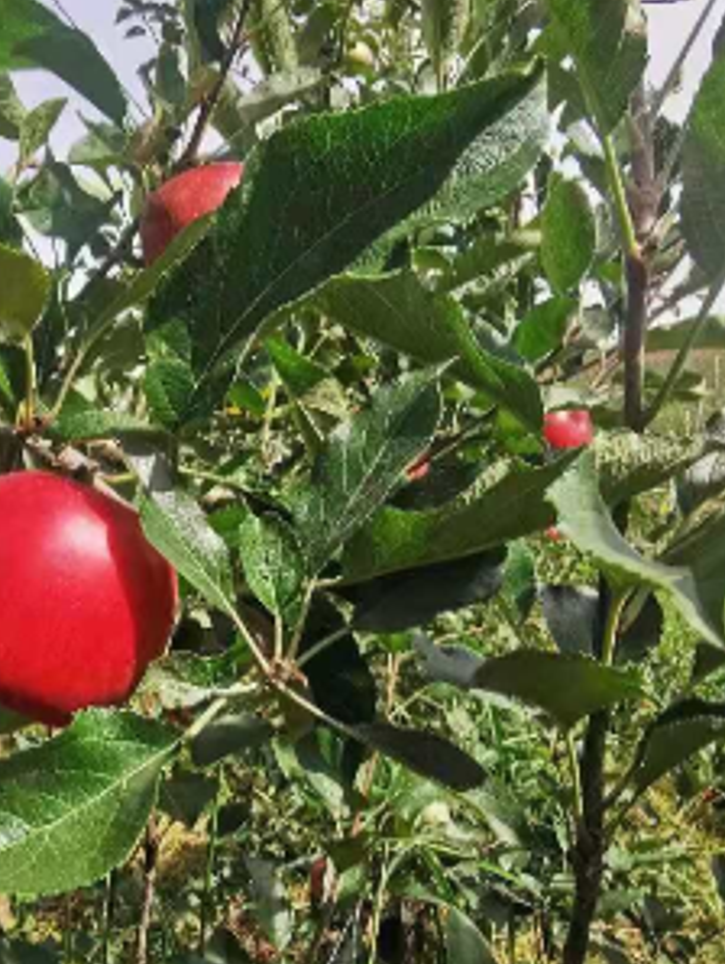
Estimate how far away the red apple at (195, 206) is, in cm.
61.3
